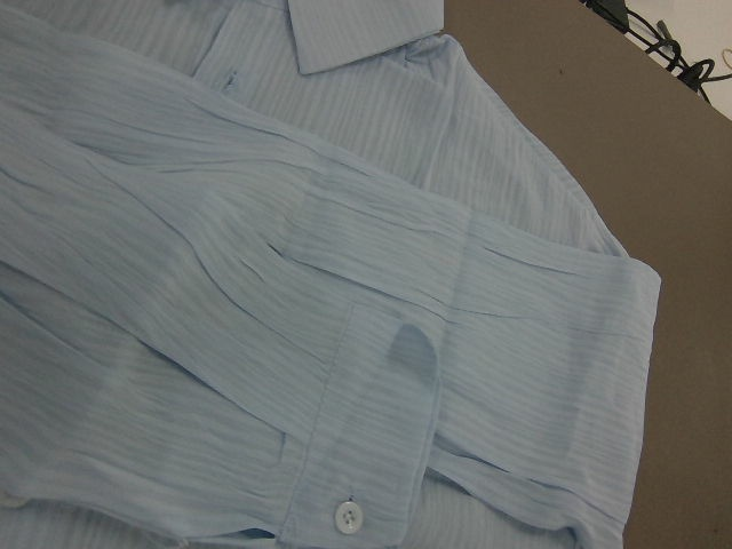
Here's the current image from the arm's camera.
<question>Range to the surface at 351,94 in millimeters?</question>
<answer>289</answer>
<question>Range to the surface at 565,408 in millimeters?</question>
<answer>295</answer>
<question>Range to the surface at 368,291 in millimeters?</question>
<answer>261</answer>
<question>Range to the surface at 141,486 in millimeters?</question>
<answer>189</answer>
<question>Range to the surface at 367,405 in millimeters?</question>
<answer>242</answer>
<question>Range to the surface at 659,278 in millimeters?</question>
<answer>355</answer>
